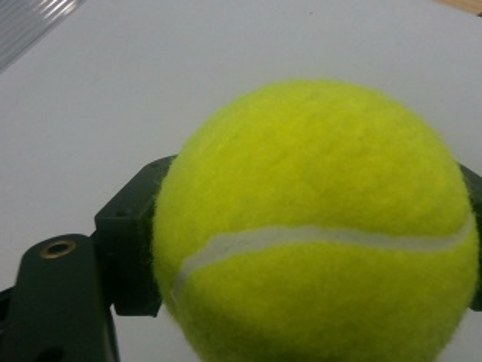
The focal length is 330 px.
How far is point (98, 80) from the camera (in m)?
0.274
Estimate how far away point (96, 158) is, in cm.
24.2
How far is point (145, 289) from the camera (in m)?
0.076
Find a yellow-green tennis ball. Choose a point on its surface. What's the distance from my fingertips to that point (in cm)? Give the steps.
Where the fingertips would meet: at (301, 202), depth ≈ 11.2 cm
Yellow-green tennis ball: at (314, 242), depth ≈ 5.6 cm
Ahead = object depth - fingertip depth = 5.6 - 11.2 = -5.6 cm
Right of the fingertips ≈ -0.2 cm
Down from the fingertips ≈ 0.3 cm
Straight-line distance = sqrt(ahead^2 + right^2 + down^2) = sqrt((-5.6)^2 + (-0.2)^2 + 0.3^2) = 5.6 cm
